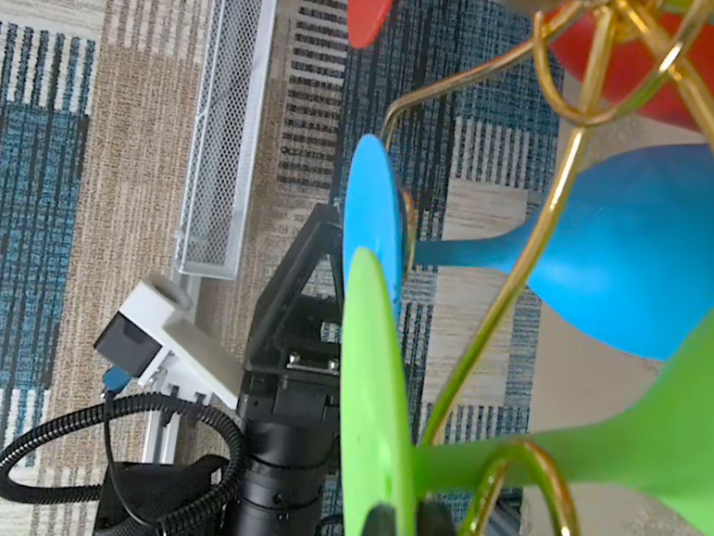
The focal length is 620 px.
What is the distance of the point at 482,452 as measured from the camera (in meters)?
0.112

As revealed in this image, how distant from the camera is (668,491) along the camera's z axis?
11.9cm

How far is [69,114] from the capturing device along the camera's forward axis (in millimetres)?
635

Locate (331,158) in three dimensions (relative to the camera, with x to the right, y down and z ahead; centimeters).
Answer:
(-2.7, -12.0, 70.9)

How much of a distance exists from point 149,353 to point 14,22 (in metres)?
0.420

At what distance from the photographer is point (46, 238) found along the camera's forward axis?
643 mm

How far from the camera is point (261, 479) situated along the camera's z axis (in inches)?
14.80

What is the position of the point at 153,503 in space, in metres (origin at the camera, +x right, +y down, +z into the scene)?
(-0.105, 0.112, 0.355)

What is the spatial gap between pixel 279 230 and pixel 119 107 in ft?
0.664

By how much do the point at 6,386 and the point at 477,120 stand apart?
1.849ft

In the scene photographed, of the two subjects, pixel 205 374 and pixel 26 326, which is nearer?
pixel 205 374

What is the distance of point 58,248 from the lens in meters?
0.647

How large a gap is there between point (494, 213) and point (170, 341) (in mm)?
492

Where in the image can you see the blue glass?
(672, 248)

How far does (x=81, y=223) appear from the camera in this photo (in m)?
0.650

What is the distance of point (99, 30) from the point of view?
0.633m

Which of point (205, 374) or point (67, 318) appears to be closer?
point (205, 374)
